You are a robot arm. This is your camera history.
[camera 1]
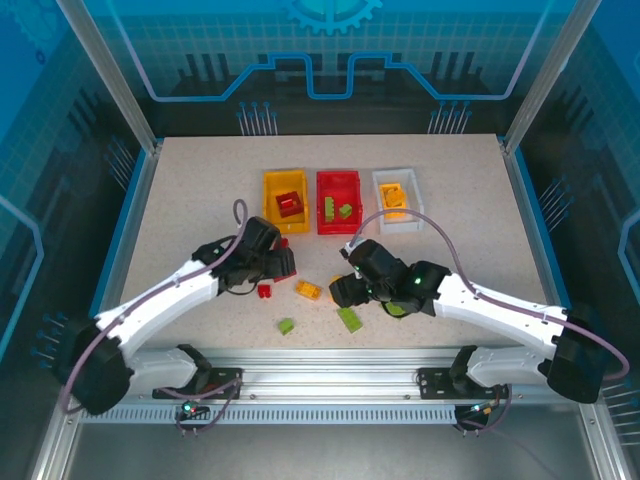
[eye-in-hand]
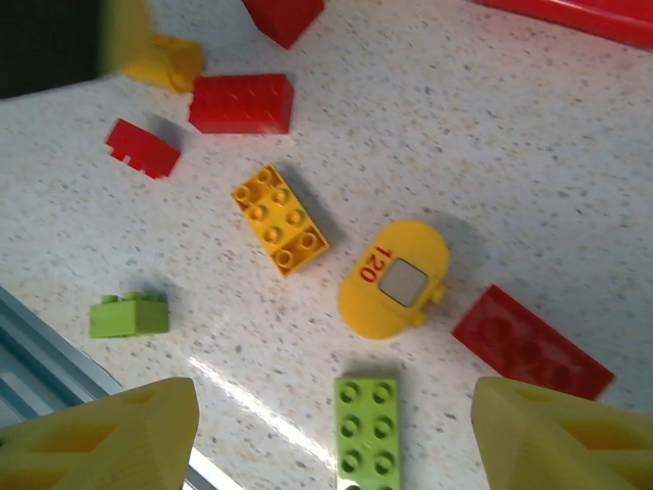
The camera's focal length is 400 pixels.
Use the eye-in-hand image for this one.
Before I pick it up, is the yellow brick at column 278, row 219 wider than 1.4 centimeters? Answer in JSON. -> {"answer": true}
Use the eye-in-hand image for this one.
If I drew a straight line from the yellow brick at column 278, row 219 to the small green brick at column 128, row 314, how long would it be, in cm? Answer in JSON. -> {"answer_cm": 10.2}
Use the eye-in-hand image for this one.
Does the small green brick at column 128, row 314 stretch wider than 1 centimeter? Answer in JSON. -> {"answer": true}
